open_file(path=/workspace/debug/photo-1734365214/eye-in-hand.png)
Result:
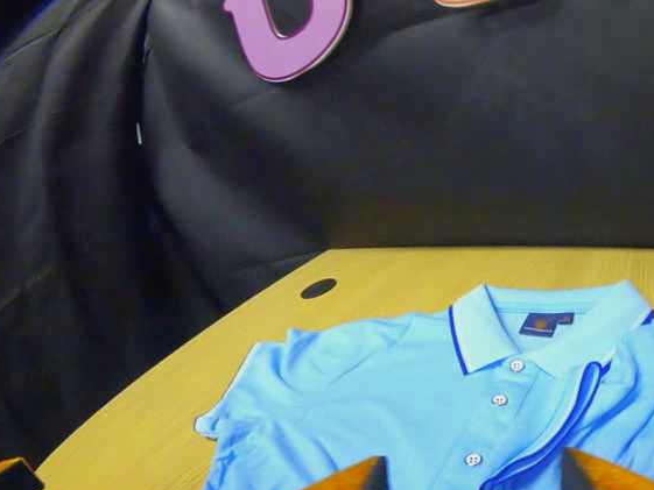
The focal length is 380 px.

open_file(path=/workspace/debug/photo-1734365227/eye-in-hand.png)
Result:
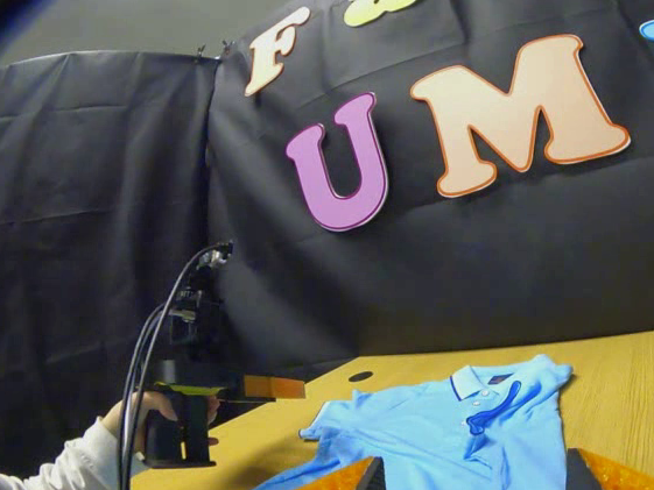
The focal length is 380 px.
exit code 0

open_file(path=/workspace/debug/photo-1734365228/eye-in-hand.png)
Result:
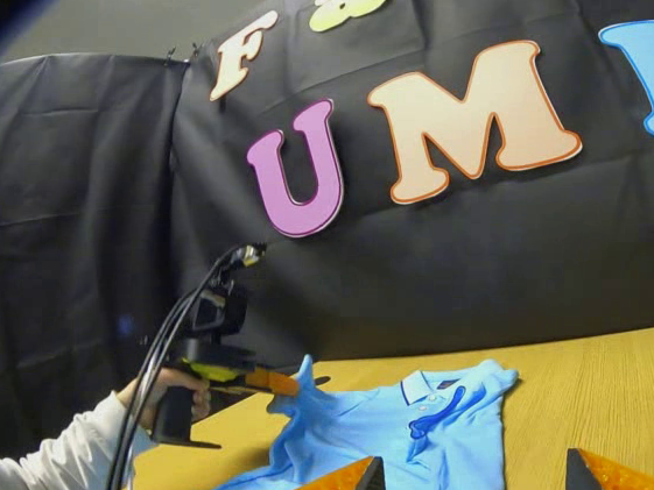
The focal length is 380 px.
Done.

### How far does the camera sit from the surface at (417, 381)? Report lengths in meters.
~0.54 m

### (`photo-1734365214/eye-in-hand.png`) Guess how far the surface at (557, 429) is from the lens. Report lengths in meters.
~0.14 m

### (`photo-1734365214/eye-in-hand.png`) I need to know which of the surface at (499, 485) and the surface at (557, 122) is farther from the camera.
the surface at (557, 122)

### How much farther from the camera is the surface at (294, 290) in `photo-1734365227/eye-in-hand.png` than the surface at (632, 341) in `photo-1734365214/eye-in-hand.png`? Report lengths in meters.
0.78 m

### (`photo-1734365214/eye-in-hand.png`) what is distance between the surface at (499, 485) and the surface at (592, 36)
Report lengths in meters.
~0.41 m

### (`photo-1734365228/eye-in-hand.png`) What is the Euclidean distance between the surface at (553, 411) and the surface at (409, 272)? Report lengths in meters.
~0.42 m

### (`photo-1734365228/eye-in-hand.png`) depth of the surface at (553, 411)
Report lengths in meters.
~0.31 m

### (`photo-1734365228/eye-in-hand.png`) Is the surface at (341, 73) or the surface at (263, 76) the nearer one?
the surface at (341, 73)

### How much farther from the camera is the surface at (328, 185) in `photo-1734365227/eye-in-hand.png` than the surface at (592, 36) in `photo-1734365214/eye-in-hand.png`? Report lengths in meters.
0.61 m

